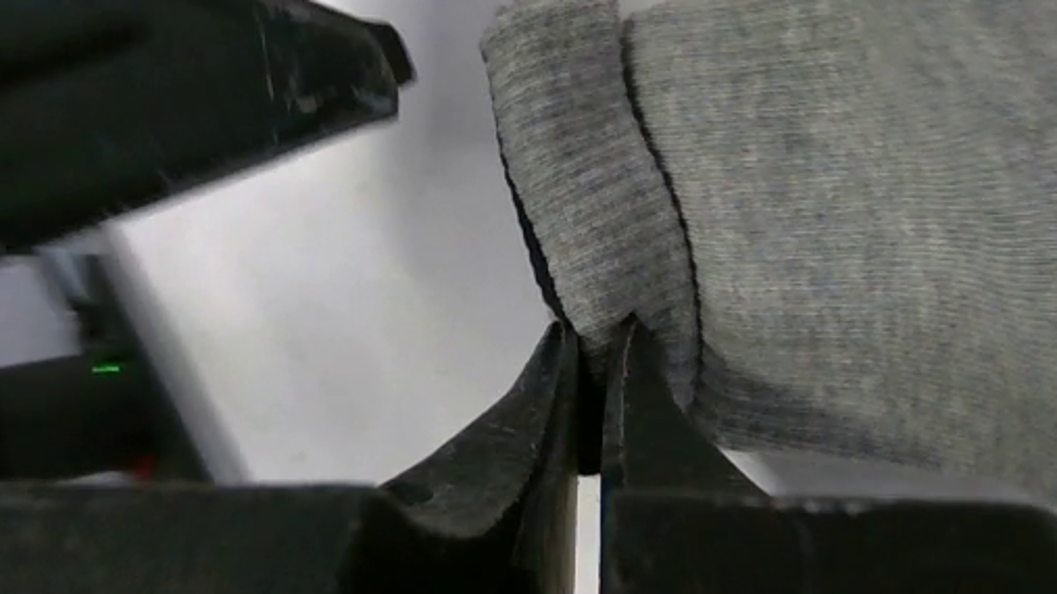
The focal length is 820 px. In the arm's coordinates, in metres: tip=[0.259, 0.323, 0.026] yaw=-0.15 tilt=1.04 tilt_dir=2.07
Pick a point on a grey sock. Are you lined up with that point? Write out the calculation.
Grey sock: at (928, 188)
Where the gripper would land if lowered straight down: (637, 335)
Offset right in the picture: about 0.056 m
Offset up in the picture: about 0.031 m
Picture right, in the arm's axes = (cos(yaw), sin(yaw)) = (cos(-0.15), sin(-0.15)) = (0.989, -0.149)
Picture up, in the arm's axes = (-sin(yaw), cos(yaw)) = (0.149, 0.989)
Move = offset right * picture right + offset up * picture up = 0.056 * (0.989, -0.149) + 0.031 * (0.149, 0.989) = (0.060, 0.022) m
New position = tip + move = (0.259, 0.323) + (0.060, 0.022) = (0.319, 0.345) m
Distance to move = sqrt(0.060^2 + 0.022^2) = 0.064 m
Lined up (within 0.02 m)? 0.064 >= 0.02, so no
